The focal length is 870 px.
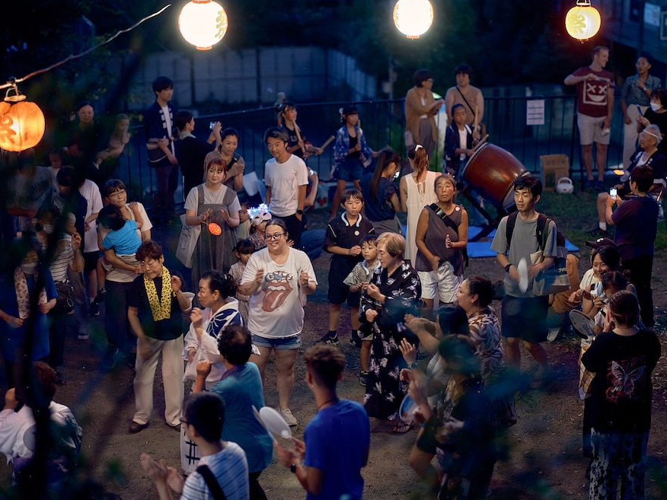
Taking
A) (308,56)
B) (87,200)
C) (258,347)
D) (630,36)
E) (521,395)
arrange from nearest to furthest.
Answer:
(521,395) → (258,347) → (87,200) → (630,36) → (308,56)

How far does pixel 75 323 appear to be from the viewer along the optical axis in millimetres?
8315

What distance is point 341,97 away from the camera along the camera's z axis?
23777mm

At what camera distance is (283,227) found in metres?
6.14

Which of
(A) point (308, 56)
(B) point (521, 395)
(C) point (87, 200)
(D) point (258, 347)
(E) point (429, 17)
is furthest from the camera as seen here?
(A) point (308, 56)

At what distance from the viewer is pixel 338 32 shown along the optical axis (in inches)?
966

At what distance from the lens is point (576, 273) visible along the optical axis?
6.46 meters

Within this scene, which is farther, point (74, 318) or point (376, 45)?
point (376, 45)

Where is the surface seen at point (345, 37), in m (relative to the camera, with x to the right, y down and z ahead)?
(0.32, -5.70, 23.23)

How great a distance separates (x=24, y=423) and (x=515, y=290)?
126 inches

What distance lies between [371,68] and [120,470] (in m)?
19.8

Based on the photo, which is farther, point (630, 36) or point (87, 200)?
point (630, 36)

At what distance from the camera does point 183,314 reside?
816cm

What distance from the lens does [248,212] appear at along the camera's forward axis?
7.74 meters

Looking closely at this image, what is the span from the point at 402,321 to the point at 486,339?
116 cm

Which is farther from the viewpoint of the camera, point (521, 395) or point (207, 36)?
point (207, 36)

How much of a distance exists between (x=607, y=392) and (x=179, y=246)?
4002 mm

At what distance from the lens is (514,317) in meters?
5.95

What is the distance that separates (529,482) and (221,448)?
217 centimetres

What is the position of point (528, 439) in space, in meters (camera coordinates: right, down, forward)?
(0.46, 0.45, 2.05)

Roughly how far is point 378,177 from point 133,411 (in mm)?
3012

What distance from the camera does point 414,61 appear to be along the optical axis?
20.4m

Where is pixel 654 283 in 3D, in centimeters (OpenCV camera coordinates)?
(350, 37, 947)
